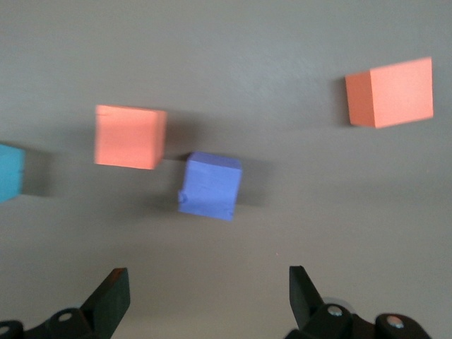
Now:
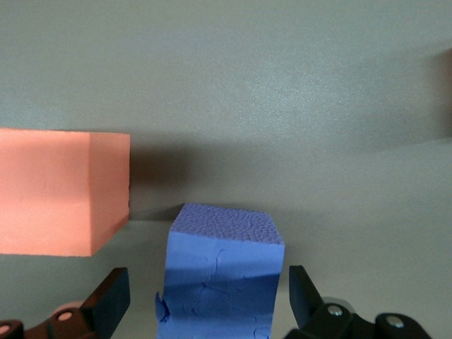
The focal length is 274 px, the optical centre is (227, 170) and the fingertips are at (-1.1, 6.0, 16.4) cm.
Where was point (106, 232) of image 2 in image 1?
[155, 161]
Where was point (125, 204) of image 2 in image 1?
[162, 150]
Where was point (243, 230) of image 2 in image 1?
[224, 163]
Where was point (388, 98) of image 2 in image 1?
[308, 101]
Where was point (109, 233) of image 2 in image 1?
[156, 162]
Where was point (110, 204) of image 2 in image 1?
[157, 149]
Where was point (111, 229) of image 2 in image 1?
[156, 161]
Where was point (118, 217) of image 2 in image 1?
[159, 156]
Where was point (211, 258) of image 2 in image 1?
[207, 173]
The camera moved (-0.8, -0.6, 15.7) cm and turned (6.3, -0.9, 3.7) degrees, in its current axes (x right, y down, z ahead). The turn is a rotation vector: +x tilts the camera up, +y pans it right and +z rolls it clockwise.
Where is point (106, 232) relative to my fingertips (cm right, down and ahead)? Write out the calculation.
In image 1: (155, 161)
Lens distortion: small
Corrected for the turn = (155, 161) rotated by (-6.3, 0.9, -3.7) degrees = (160, 196)
Shift in x = 160 - 106 = 54 px
Pixels from centre = 160 - 227 = -67 px
Depth = (focal length · move right - pixels from centre · move ahead) / shift = (274 · (-0.8) - (-67) · 15.7) / 54 = (-219.2 - (-1051.9)) / 54 = 832.7 / 54 = 15.4 cm
Right of the camera = (x - centre x) · depth / focal length = (106 - 227) · 15.4 / 274 = -6.8 cm
Down from the camera = (y - centre y) · depth / focal length = (232 - 170) · 15.4 / 274 = 3.5 cm
From the fingertips = (right, down, depth) - fingertips = (-6.8, 3.5, 15.4) - (-1.1, 6.0, 16.4) = (-5.7, -2.5, -1.0) cm
Would the fingertips close on that exact spot? no
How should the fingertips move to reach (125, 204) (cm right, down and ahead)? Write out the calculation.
In image 1: (162, 150)
Lens distortion: small
Corrected for the turn = (162, 150) rotated by (-6.3, 0.9, -3.7) degrees = (166, 184)
Shift in x = 166 - 125 = 41 px
Pixels from centre = 166 - 227 = -61 px
Depth = (focal length · move right - pixels from centre · move ahead) / shift = (274 · (-0.8) - (-61) · 15.7) / 41 = (-219.2 - (-957.7)) / 41 = 738.5 / 41 = 18.0 cm
Right of the camera = (x - centre x) · depth / focal length = (125 - 227) · 18.0 / 274 = -6.7 cm
Down from the camera = (y - centre y) · depth / focal length = (204 - 170) · 18.0 / 274 = 2.2 cm
From the fingertips = (right, down, depth) - fingertips = (-6.7, 2.2, 18.0) - (-1.1, 6.0, 16.4) = (-5.6, -3.8, 1.6) cm
Would the fingertips close on that exact spot? no
